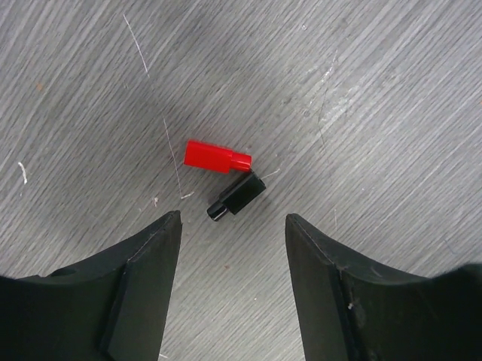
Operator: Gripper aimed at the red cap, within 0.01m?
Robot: no
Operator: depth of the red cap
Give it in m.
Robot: 0.149
